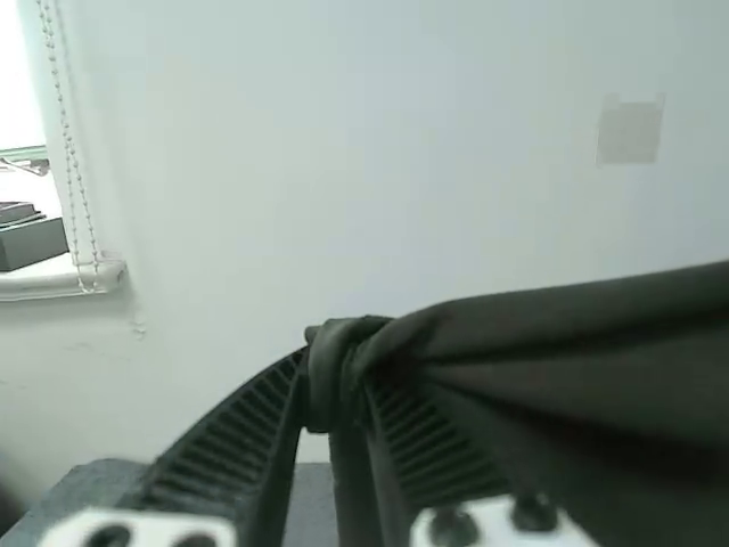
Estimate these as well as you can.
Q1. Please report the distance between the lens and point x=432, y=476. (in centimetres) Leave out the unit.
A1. 8.8

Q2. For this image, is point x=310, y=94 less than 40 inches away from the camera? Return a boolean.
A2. True

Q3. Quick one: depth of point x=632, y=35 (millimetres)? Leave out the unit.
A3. 480

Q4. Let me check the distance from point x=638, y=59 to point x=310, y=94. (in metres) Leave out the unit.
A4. 0.310

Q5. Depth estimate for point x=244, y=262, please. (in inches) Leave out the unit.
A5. 21.1

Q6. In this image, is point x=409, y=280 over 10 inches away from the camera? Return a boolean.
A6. True

